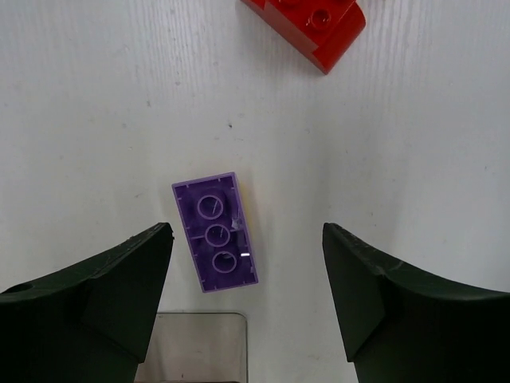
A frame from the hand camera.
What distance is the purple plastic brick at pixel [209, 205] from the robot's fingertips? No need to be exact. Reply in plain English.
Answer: approx 0.02 m
